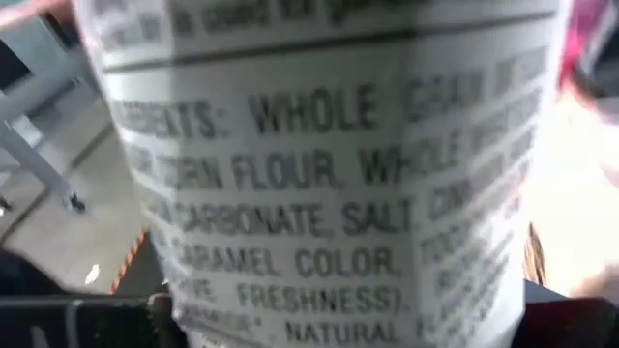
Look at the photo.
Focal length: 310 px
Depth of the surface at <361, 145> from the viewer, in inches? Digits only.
1.7
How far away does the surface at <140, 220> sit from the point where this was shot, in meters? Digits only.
1.672
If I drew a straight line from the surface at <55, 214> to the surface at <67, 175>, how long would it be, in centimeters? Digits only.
37.2
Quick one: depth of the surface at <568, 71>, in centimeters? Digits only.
62.0
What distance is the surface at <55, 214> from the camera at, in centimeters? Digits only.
182.7
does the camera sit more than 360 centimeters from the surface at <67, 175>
No.
